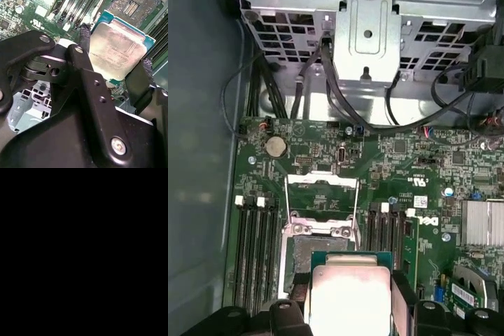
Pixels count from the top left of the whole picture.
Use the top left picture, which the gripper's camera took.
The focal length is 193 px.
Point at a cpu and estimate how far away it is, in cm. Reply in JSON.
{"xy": [120, 48], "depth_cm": 14.1}
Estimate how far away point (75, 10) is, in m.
0.246
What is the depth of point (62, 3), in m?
0.238
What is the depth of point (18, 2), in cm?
24.3
